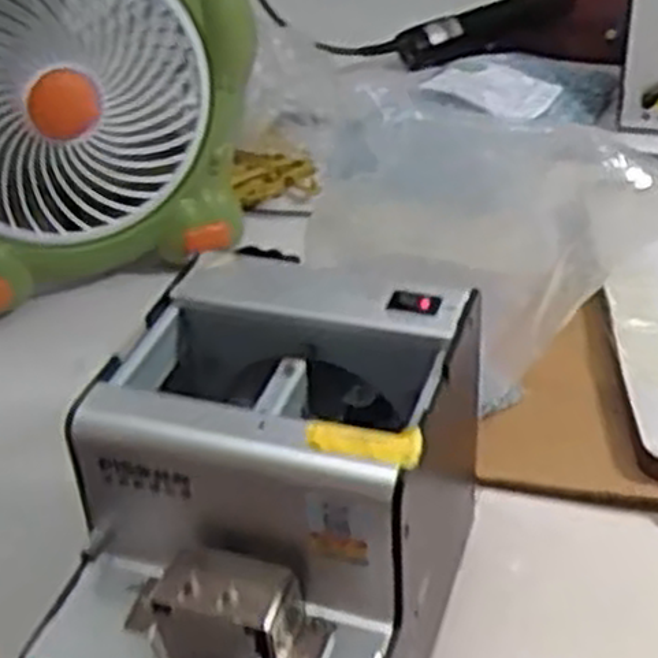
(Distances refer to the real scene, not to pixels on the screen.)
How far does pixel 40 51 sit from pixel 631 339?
1.223 ft

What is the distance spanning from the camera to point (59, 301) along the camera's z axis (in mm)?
675

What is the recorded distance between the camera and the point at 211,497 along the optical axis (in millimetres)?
376

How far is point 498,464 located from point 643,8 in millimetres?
404

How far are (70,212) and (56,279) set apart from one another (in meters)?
0.046

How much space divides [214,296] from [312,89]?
0.422 meters

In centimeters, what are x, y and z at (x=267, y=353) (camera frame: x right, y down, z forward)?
(-2.6, 1.0, 44.1)

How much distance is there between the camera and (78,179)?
648mm

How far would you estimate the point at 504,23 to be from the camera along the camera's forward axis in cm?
98.2

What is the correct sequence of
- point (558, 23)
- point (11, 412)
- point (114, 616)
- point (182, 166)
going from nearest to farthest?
point (114, 616) < point (11, 412) < point (182, 166) < point (558, 23)

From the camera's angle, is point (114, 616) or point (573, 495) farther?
point (573, 495)

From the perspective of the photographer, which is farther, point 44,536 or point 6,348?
point 6,348

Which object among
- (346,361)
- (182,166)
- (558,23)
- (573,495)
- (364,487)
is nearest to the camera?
(364,487)

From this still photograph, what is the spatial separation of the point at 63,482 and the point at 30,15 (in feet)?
0.860

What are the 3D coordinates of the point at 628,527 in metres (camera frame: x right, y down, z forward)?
(0.142, 0.094, 0.512)

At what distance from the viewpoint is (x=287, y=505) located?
366 mm

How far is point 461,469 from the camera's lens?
53.9 cm

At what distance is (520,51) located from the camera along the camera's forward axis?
0.886 meters

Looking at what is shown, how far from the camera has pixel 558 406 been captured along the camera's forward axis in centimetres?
56.9

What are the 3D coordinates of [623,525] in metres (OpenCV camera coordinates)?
(0.140, 0.094, 0.513)

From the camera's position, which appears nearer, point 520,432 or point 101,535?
point 101,535

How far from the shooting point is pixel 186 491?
0.376 m

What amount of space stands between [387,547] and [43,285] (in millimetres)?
381
